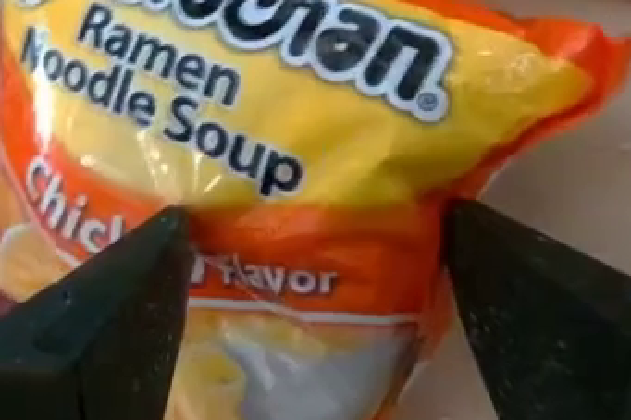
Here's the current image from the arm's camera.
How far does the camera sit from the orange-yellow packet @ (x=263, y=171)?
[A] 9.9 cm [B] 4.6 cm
[A] 9.9 cm
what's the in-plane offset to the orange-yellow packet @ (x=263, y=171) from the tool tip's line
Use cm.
1.0 cm left; 1.5 cm up
